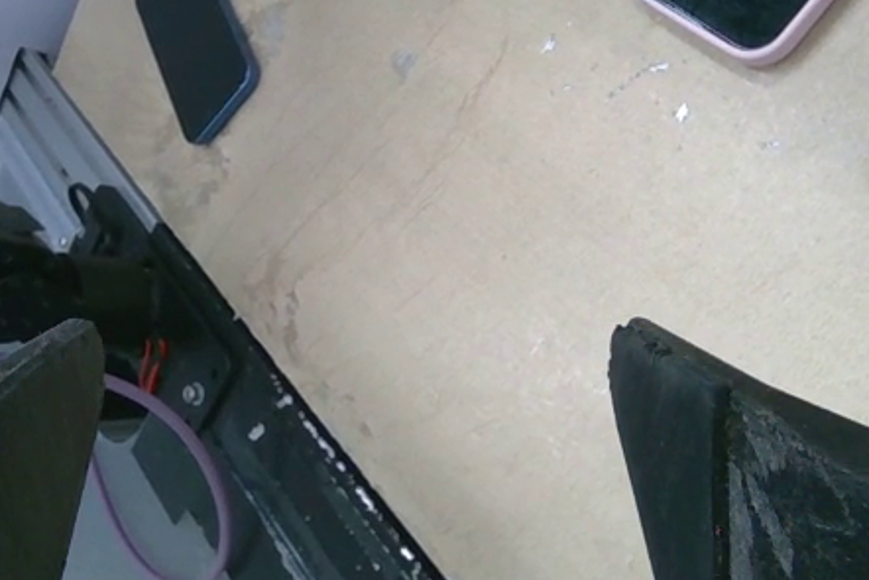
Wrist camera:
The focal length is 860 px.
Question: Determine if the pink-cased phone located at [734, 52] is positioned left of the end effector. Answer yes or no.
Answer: no

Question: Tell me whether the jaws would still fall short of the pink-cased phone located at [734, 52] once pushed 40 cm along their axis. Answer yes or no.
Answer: no

